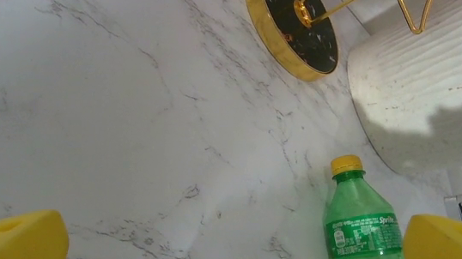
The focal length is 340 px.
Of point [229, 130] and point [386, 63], point [386, 63] is higher.
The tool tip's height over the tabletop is 4.2 inches.
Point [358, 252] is 1.5 inches above the tabletop.
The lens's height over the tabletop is 7.0 inches.
